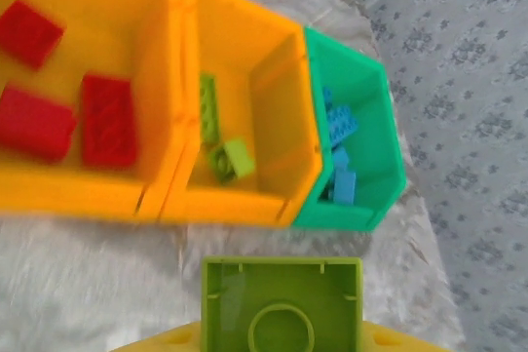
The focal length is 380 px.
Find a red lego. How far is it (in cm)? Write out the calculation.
Pixel: (21, 31)
Edges: (11, 54), (39, 14)
Size in the image = √((39 − 11)² + (54 − 14)²) = 49 px
Physical size ≈ 3.3 cm
Distance from the camera = focal length × physical size ÷ size in the image = 380 × 3.3 ÷ 49 = 25.6 cm
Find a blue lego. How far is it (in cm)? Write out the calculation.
Pixel: (344, 187)
Edges: (342, 203), (346, 171)
Size in the image = √((346 − 342)² + (203 − 171)²) = 32 px
Physical size ≈ 3.1 cm
Distance from the camera = focal length × physical size ÷ size in the image = 380 × 3.1 ÷ 32 = 36.8 cm
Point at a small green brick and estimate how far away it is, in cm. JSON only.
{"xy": [209, 122], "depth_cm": 34.1}
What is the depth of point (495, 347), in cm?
57.3
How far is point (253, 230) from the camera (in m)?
0.36
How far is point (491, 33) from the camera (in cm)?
53.1
